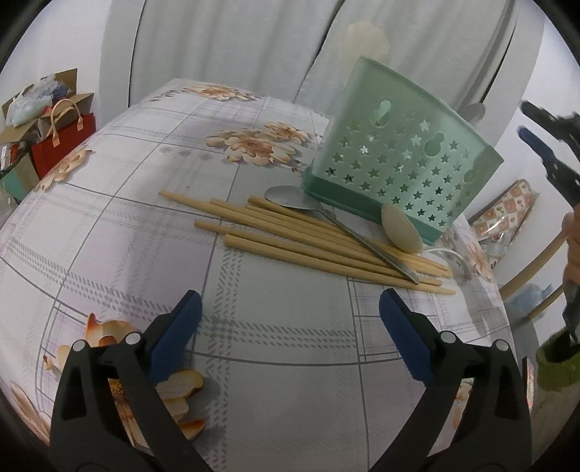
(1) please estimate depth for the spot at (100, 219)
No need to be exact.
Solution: 12 centimetres
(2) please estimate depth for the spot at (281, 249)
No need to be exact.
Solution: 15 centimetres
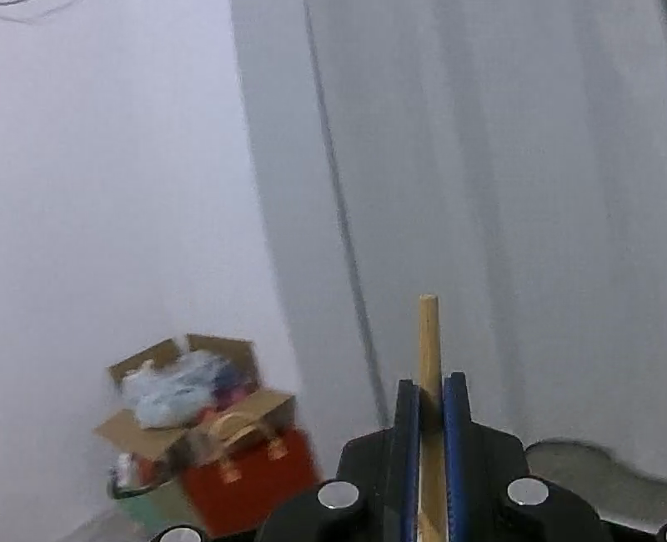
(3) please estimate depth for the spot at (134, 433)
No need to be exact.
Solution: 133 centimetres
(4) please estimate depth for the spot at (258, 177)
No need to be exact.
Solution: 127 centimetres
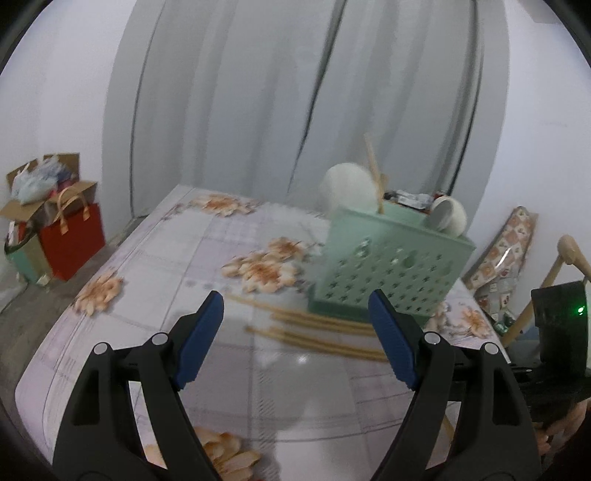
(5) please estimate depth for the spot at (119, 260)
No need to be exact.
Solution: 25 centimetres
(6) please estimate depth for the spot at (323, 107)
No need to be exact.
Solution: 101 centimetres
